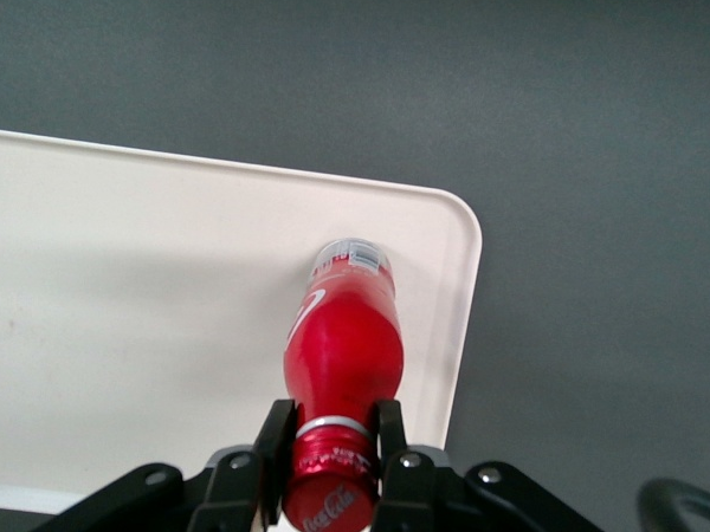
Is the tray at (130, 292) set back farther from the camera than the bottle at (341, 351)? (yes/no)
Yes.
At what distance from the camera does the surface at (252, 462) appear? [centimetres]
It's 11.1 centimetres away.
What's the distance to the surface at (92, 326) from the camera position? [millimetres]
Approximately 315 millimetres.
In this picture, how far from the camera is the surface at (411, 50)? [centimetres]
Estimated at 28.4 centimetres.
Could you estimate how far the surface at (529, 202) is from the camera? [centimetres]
Depth: 30.1 centimetres.
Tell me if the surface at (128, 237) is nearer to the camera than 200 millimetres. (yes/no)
No.
